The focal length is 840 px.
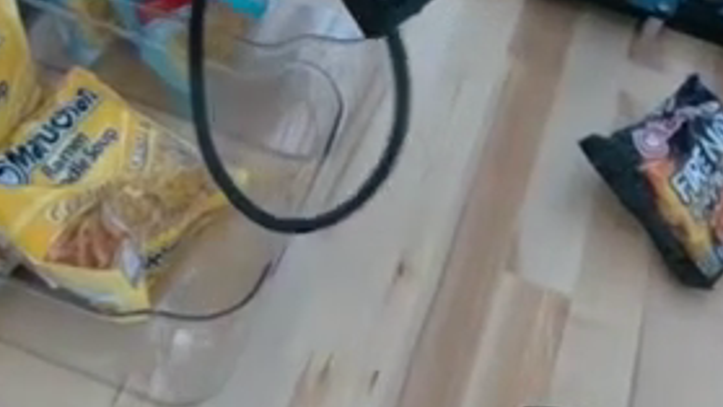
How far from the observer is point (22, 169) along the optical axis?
0.413m

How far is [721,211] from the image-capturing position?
1.782ft

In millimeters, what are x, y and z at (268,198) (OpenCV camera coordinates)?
(-60, -2, 526)

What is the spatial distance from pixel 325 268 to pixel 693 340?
22.8 cm

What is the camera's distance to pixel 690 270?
533 millimetres

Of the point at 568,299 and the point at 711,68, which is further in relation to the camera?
the point at 711,68

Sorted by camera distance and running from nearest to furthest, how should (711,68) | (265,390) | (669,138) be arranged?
(265,390), (669,138), (711,68)

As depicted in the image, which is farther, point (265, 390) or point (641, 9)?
point (641, 9)

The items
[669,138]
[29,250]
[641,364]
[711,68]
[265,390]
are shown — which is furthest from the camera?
[711,68]

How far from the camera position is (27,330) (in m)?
0.432

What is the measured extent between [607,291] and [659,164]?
85 mm

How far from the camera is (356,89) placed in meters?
0.606

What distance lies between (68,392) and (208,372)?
0.074 metres

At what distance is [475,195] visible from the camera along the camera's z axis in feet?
1.848

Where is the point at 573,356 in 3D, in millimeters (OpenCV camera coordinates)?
(123, 90, 496)

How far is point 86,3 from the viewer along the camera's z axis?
1.749 ft

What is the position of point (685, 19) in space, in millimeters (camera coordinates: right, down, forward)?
(257, -145, 722)

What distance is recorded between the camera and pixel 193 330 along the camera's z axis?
454 millimetres

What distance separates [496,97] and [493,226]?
0.402 feet

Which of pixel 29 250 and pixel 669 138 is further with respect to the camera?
pixel 669 138

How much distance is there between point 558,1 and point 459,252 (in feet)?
0.948

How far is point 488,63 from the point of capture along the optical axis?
65.3cm

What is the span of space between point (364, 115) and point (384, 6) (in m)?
0.157
